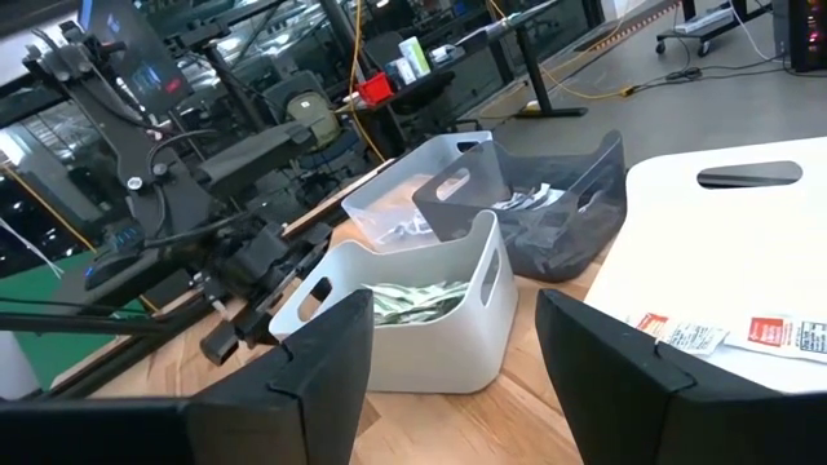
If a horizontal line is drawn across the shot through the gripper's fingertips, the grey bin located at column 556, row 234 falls above it.
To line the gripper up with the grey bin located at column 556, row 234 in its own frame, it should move 10.5 cm to the right and 7.1 cm down.
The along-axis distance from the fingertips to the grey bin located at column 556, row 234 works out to 24.0 cm.
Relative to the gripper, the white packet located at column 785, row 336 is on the right.
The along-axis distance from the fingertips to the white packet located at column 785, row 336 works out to 10.6 cm.
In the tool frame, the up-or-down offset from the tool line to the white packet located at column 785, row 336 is 8.3 cm down.
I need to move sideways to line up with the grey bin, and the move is 10.5 cm to the right.
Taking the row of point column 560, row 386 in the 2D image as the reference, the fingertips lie above it.
